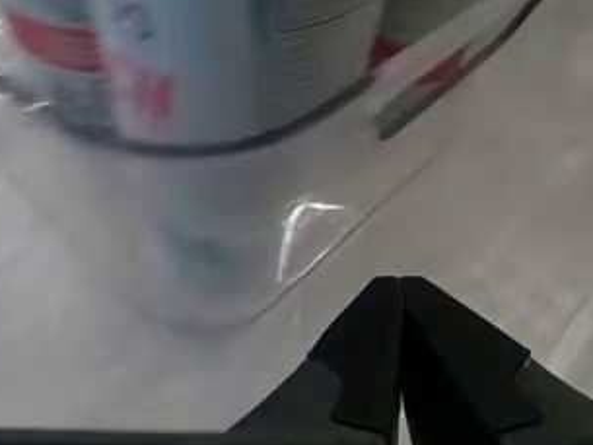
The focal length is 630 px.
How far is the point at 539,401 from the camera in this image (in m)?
0.063

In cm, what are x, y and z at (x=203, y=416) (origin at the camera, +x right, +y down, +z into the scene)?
(-2.6, 5.5, 18.4)

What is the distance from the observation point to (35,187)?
0.705ft

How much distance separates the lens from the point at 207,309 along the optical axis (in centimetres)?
19.9

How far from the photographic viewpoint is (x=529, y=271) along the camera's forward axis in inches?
8.35

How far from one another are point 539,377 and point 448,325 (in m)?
0.017

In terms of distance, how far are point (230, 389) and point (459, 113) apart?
135mm

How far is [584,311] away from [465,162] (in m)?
0.068

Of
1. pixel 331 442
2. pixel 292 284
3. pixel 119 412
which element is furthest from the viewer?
pixel 292 284

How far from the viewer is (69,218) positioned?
210 mm

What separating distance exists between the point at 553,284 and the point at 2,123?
0.651ft

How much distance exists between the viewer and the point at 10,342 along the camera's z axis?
0.191 metres

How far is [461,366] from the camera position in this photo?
7.1 centimetres

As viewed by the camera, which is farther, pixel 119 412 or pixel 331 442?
pixel 119 412

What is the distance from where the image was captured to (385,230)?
8.49 inches

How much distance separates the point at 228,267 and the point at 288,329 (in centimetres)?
2.8

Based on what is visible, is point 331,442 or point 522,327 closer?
point 331,442

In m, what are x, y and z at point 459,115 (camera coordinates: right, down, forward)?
(0.064, -0.042, 0.242)

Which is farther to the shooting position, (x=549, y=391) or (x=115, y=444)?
(x=549, y=391)

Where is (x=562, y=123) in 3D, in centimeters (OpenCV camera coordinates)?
(10.7, -4.0, 24.4)

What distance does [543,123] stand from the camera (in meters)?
0.243

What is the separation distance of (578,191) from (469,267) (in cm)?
5.7

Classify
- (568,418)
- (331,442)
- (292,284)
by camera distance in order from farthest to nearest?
(292,284), (568,418), (331,442)
